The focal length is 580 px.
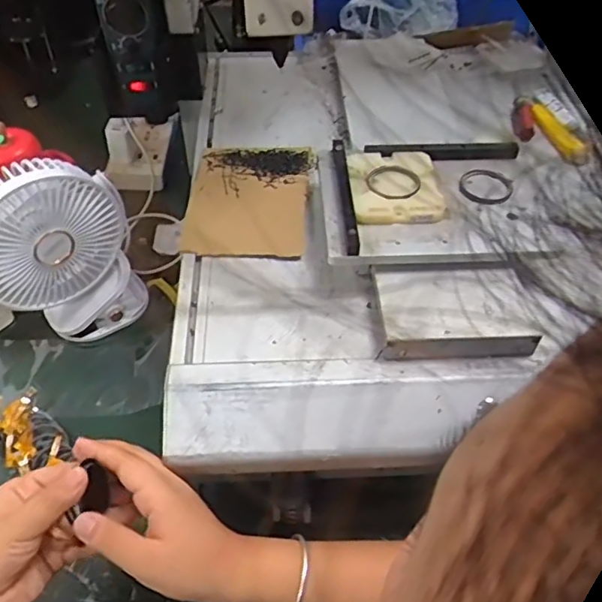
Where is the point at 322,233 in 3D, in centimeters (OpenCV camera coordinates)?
(1.9, -5.9, 50.6)

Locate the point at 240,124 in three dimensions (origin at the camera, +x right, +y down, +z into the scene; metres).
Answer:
(-0.069, -0.200, 0.665)

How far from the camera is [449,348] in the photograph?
0.441m

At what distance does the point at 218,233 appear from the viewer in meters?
0.560

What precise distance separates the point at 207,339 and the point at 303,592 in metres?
0.196

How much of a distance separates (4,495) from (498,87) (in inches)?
24.89

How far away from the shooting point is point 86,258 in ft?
1.990

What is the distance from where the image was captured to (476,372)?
0.444 metres

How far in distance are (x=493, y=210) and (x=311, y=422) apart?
237mm

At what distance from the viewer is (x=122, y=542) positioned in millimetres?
378

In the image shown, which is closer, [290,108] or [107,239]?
[107,239]

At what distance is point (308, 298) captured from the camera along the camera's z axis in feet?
1.624

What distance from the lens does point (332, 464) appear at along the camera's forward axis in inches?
17.15

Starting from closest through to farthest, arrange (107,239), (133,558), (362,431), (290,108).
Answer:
(133,558) → (362,431) → (107,239) → (290,108)

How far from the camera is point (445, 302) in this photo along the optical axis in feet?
1.487

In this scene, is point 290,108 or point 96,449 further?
point 290,108

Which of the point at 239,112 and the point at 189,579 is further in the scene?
the point at 239,112

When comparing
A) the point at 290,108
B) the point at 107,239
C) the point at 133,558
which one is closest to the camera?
the point at 133,558

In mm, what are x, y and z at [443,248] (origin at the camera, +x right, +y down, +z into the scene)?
(116, -43, 475)

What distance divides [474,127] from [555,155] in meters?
0.191

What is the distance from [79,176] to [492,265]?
38.1 cm

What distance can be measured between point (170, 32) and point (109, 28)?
6.4 cm

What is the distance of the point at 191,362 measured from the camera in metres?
0.450
